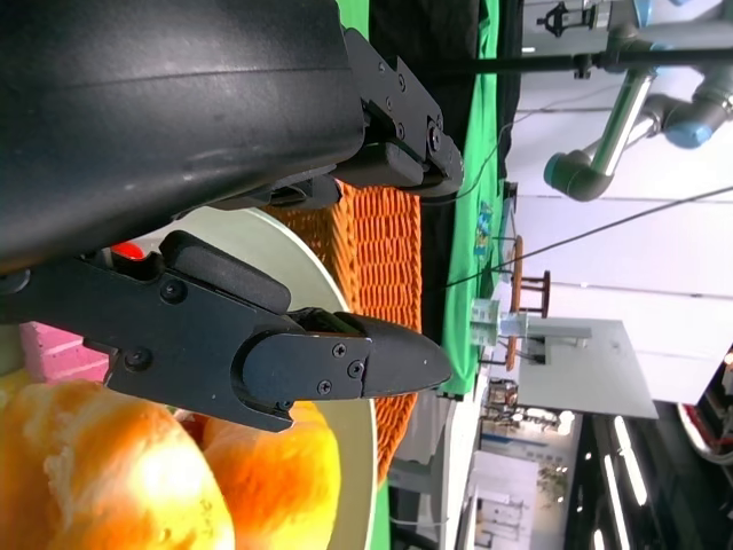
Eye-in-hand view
- Tell me which of the spot at pixel <659, 337> and the spot at pixel <450, 441> is more distant from the lens. Return JSON.
- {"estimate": "spot at pixel <659, 337>"}
- Is the spot at pixel <667, 151> less than 2200 mm out from the lens? Return JSON.
- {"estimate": true}
- In this picture, how far from the camera is the spot at pixel <456, 109> (millimetres)? Return JSON.
- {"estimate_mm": 782}
- Looking at this photo, is the spot at pixel <336, 122> or the spot at pixel <633, 209> farther from where the picture was taken? Return JSON.
- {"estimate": "spot at pixel <633, 209>"}
- The spot at pixel <336, 122> is how far from the spot at pixel <456, 109> (millimetres)? Return JSON.
- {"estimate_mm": 763}
- From the camera, how far is the spot at pixel <155, 187> (millimetres)? Return JSON.
- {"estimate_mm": 60}
